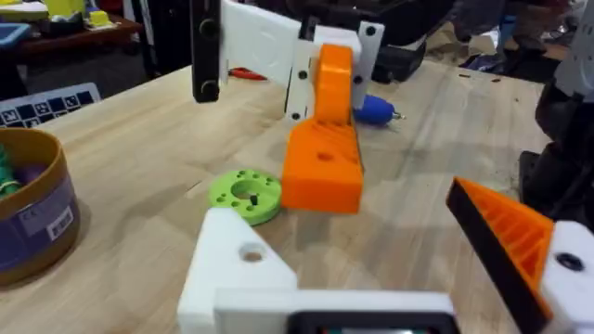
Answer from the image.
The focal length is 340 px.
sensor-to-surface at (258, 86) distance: 720 millimetres
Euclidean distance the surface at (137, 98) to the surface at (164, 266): 421 millimetres
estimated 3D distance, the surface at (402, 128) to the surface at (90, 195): 491 millimetres
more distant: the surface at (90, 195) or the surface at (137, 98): the surface at (137, 98)
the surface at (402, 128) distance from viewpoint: 600 millimetres
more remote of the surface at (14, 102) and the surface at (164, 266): the surface at (14, 102)
